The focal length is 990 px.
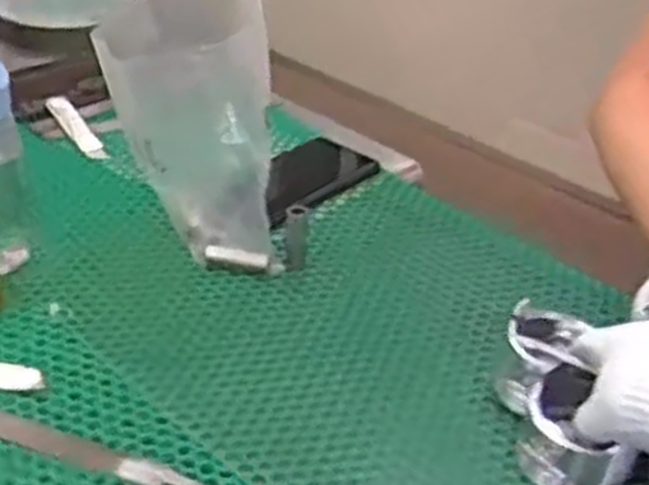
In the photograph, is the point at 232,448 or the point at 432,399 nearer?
the point at 232,448

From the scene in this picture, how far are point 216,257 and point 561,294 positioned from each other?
0.26 metres

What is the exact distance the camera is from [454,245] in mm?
816

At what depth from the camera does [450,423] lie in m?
0.62

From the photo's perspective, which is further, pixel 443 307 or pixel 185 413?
pixel 443 307

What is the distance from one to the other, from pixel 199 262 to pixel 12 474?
259 millimetres

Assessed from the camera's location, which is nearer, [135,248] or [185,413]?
[185,413]

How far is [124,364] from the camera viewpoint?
0.64 m

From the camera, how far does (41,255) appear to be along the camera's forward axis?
0.74 meters

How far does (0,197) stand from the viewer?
69.1 cm

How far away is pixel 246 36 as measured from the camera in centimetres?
69.6

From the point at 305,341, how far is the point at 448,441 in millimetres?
128

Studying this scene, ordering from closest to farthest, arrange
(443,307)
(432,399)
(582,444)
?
1. (582,444)
2. (432,399)
3. (443,307)

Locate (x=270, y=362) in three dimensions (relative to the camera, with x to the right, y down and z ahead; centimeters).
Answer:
(-3.6, 8.1, 66.3)

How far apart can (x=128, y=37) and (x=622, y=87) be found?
0.40 meters

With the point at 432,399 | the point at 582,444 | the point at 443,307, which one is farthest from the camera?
the point at 443,307

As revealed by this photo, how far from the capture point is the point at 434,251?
0.80m

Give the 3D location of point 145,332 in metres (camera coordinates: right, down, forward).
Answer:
(-0.124, 0.063, 0.676)

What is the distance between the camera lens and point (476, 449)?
605 millimetres

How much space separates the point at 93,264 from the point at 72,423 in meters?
0.19

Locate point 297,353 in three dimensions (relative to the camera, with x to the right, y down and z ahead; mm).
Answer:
(-18, 76, 672)

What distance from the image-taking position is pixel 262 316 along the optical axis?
705 millimetres

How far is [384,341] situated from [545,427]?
15.9 centimetres
